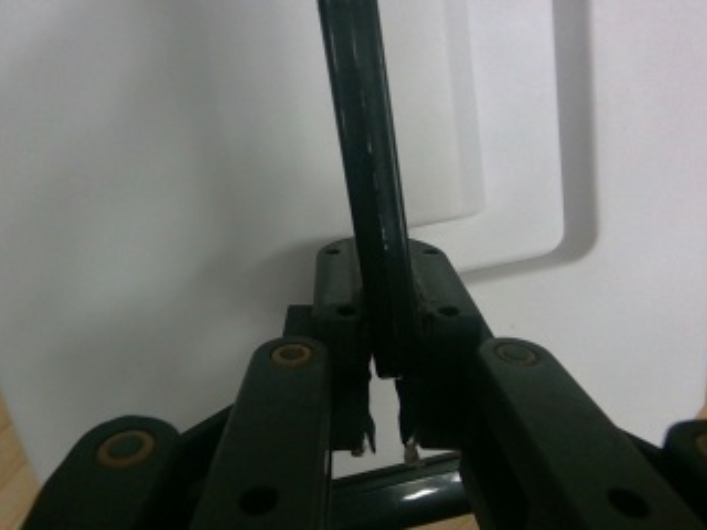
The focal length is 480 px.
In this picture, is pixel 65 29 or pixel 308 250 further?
pixel 308 250

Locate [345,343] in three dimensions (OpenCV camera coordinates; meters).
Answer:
(-0.001, 0.013, 0.079)

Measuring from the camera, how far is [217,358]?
0.363 feet

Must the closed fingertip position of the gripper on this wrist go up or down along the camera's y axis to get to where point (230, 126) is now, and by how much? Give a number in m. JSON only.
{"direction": "up", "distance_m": 0.035}

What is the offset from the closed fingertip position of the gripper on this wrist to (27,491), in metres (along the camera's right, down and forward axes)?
(-0.098, 0.057, 0.018)

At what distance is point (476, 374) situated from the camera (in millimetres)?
74

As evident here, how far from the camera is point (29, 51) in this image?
0.081 metres

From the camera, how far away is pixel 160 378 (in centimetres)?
10.6

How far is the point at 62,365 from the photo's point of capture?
0.313 ft

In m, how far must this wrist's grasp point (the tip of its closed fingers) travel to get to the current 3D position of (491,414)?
0.050

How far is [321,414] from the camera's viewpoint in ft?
0.204

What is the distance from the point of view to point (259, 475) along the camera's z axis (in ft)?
0.172

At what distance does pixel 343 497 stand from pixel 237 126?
0.263ft

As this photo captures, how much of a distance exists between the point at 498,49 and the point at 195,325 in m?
0.086

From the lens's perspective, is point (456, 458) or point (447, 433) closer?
point (447, 433)

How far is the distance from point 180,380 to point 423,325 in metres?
0.061

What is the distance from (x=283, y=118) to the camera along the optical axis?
0.096 m

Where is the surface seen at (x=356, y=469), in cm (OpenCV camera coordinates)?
(0.1, 4.6, 10.7)

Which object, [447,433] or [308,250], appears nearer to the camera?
[447,433]

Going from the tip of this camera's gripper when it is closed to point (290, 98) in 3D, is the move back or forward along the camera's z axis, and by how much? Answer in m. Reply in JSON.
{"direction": "back", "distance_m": 0.018}

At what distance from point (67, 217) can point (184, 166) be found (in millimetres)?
24

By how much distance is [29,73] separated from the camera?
0.268ft

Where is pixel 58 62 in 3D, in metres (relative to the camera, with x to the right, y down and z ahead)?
(-0.053, -0.036, 0.083)

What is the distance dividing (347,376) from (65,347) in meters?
0.060
